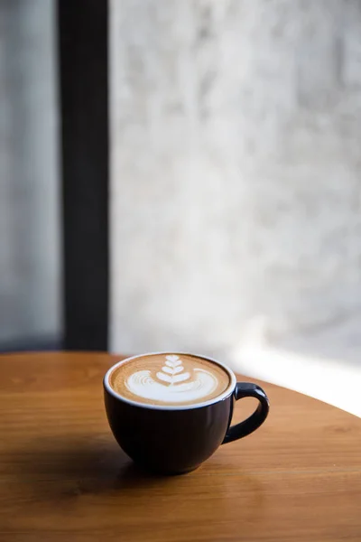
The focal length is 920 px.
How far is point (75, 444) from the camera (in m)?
0.727
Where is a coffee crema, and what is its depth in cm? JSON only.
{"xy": [169, 379], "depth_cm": 70.4}
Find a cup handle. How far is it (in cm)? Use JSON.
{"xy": [254, 417], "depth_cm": 70.4}
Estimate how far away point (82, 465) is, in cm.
69.8
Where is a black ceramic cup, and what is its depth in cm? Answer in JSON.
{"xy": [180, 425], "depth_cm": 65.3}
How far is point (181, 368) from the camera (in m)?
0.725
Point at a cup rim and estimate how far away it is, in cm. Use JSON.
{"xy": [171, 406], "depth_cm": 65.6}
